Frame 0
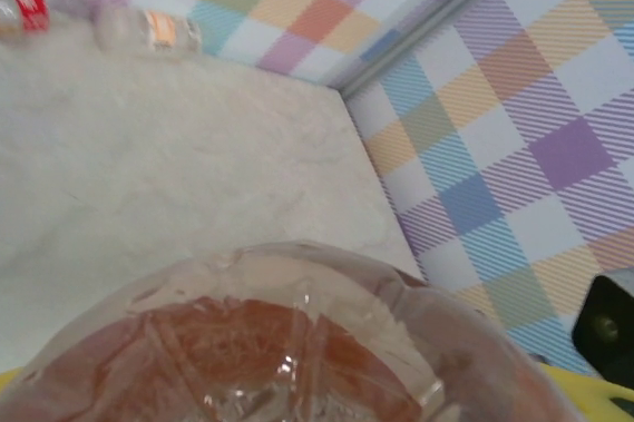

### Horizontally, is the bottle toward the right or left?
Left.

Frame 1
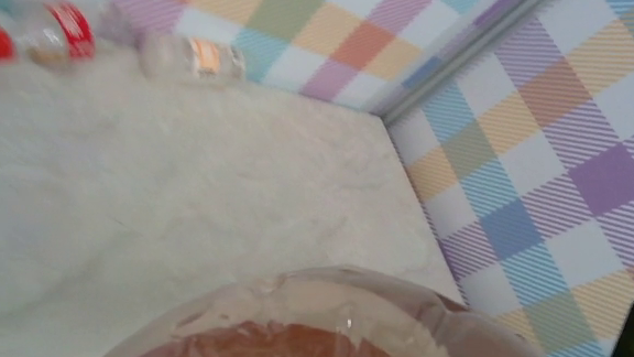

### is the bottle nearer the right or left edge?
Left.

